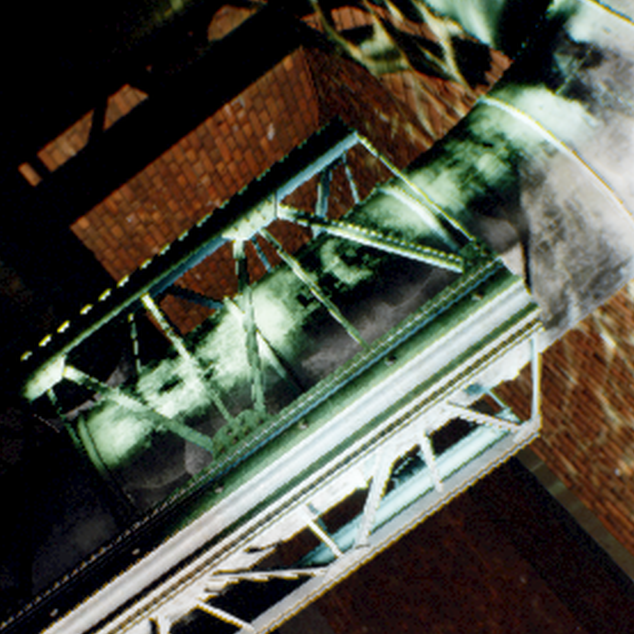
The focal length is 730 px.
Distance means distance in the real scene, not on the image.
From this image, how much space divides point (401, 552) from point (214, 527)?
1054cm

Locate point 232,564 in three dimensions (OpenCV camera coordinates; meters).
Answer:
(-0.22, 0.65, 1.81)

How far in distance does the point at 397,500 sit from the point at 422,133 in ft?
12.5

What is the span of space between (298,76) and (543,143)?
532cm

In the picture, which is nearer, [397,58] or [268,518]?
[268,518]

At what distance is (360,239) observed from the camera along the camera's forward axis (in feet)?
5.85

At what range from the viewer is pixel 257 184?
6.42 feet

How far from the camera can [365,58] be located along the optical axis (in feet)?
16.8

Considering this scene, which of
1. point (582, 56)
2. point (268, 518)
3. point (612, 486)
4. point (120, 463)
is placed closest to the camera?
point (268, 518)

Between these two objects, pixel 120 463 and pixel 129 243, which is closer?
pixel 120 463

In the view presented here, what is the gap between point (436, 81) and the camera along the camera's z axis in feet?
15.4

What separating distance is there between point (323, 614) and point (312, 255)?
411 inches

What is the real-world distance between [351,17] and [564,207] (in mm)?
3442

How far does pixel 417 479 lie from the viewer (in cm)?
222

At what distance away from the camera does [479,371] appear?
1.65 metres

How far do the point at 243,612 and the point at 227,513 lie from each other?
0.77 meters

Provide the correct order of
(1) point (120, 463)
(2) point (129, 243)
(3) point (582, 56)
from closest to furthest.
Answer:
(1) point (120, 463)
(3) point (582, 56)
(2) point (129, 243)

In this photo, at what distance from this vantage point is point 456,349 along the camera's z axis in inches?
63.1

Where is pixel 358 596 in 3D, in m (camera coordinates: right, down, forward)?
(0.64, 4.48, 11.17)

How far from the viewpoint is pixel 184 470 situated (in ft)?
5.61

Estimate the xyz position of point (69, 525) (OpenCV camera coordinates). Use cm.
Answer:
(-61, 51, 168)

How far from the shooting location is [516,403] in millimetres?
6662
